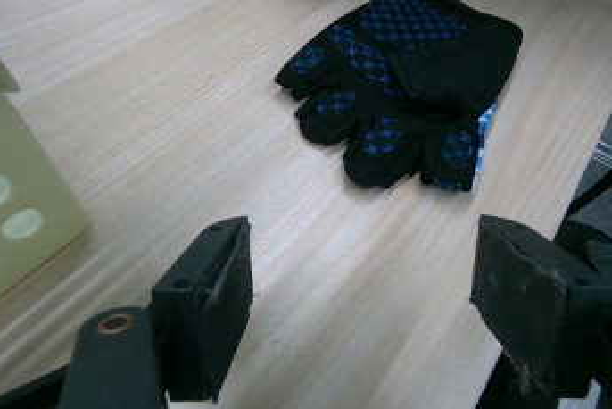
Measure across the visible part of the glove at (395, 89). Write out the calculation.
True span ≈ 8.4 cm
Edge pixels: (296, 57), (487, 119)
Span in the image = √((487 − 296)² + (119 − 57)²) = 201 px
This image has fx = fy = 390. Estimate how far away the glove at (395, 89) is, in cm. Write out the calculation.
Distance = focal length × true span ÷ span in the image = 390 × 8.4 ÷ 201 = 16.3 cm
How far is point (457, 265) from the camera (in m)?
0.137
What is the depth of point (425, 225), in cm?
14.3
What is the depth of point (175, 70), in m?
0.165
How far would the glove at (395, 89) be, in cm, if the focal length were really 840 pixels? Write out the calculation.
Distance = focal length × true span ÷ span in the image = 840 × 8.4 ÷ 201 = 35.1 cm
